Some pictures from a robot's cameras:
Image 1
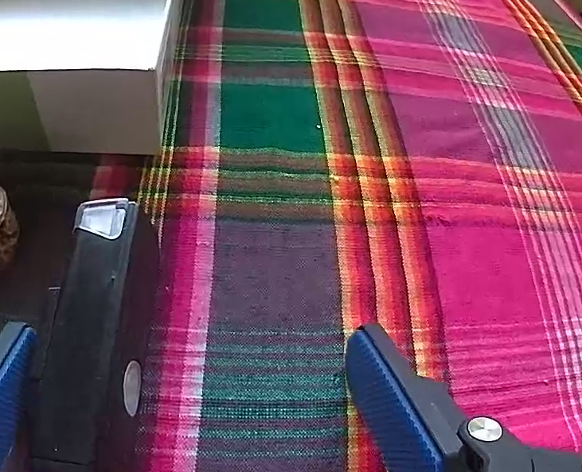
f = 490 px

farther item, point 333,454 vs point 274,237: point 274,237
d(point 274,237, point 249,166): 2.8 centimeters
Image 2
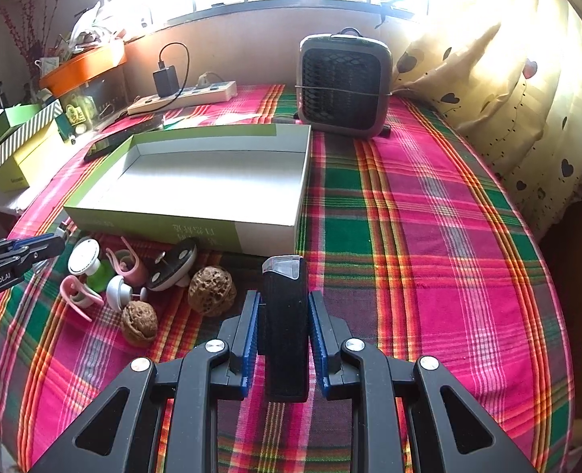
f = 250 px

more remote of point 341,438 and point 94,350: point 94,350
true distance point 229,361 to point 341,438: 8.8 centimeters
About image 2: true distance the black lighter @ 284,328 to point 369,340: 6.8 centimeters
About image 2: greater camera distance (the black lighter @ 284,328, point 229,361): the black lighter @ 284,328
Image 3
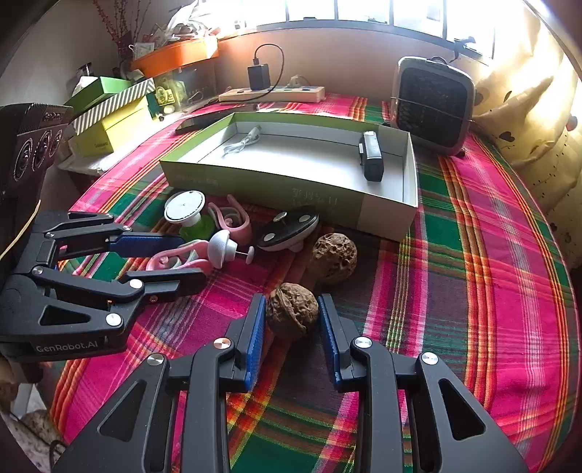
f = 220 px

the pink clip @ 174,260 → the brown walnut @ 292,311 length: 9.7 centimeters
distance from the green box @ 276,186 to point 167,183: 15.7 centimeters
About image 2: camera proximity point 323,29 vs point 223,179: point 223,179
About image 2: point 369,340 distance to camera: 13.6 centimeters
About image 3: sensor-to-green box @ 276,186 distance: 16.1 centimeters
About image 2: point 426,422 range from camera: 4.4 centimeters
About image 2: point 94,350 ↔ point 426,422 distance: 19.8 centimeters
